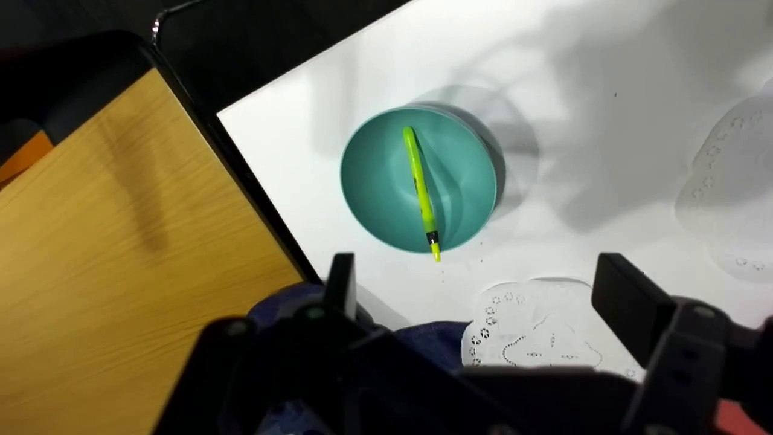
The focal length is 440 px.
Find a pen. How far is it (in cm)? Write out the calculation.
Position in the image: (421, 185)
Endpoints: (406, 126), (438, 261)
Size in pixels = sqrt((438 - 406)**2 + (261 - 126)**2) = 139 px
Actual size ~ 15.8 cm
Depth = focal length * actual size / size in pixels = 440 * 15.8 / 139 = 50.0 cm
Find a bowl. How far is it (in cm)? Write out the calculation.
Position in the image: (372, 181)
Endpoints: (342, 188), (504, 168)
Size in pixels = sqrt((504 - 342)**2 + (188 - 168)**2) = 163 px
Actual size ~ 18.8 cm
Depth = focal length * actual size / size in pixels = 440 * 18.8 / 163 = 50.7 cm
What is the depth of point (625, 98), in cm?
44.6
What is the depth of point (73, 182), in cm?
67.2
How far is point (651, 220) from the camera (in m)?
0.493
